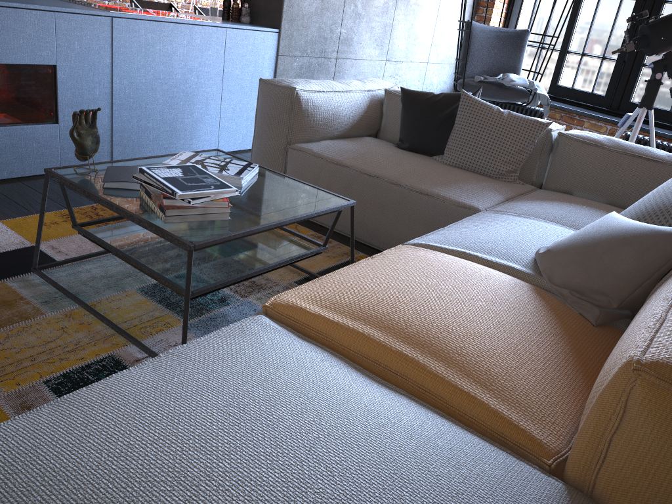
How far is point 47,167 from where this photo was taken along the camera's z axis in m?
3.06

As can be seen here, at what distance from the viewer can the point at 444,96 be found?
308cm

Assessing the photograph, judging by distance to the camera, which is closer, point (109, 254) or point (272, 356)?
point (272, 356)

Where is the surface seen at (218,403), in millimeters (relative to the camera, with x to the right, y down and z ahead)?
(-206, 258, 1019)

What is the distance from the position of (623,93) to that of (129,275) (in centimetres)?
476

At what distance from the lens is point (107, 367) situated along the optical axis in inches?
66.0

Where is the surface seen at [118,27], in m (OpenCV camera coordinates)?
(-1.16, -1.22, 3.10)

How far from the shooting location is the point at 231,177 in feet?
6.85

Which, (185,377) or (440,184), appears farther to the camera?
(440,184)

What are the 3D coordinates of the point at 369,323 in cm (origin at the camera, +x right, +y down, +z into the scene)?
(8, 16, 136)

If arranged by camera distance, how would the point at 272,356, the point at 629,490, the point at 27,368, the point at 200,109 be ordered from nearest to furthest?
the point at 629,490 < the point at 272,356 < the point at 27,368 < the point at 200,109

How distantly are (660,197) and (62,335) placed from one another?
196 cm

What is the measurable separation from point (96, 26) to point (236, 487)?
2.86 m

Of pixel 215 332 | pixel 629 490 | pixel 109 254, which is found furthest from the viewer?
pixel 109 254

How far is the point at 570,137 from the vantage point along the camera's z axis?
113 inches

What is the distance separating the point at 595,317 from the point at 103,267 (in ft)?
5.65

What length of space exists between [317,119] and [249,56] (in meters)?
1.14

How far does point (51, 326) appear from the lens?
1.82 m

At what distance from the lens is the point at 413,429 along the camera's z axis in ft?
3.45

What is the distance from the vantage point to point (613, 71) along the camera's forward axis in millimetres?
5256

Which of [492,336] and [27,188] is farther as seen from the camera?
[27,188]

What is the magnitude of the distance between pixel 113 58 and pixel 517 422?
2.89 meters

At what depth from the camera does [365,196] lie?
2.78m
